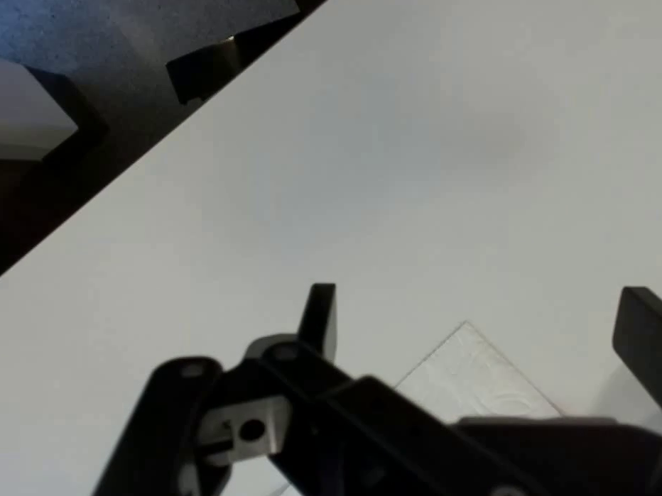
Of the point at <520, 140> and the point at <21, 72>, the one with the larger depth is the point at <21, 72>.
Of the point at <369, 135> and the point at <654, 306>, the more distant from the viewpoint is the point at <369, 135>.
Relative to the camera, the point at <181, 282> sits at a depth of 0.327 meters.
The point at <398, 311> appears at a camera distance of 0.318 meters.
